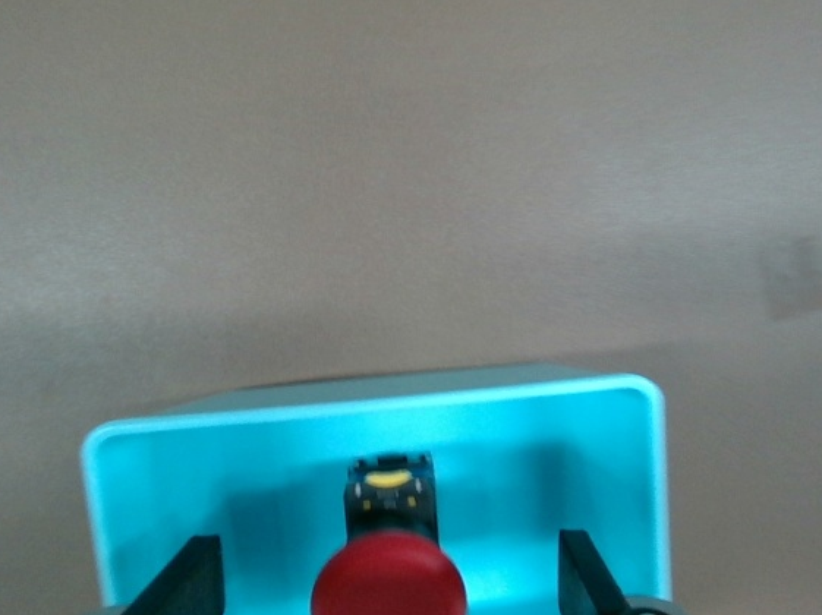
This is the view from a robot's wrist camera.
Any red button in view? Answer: Yep.
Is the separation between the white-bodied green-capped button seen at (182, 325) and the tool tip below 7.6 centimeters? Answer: There isn't a white-bodied green-capped button in this view.
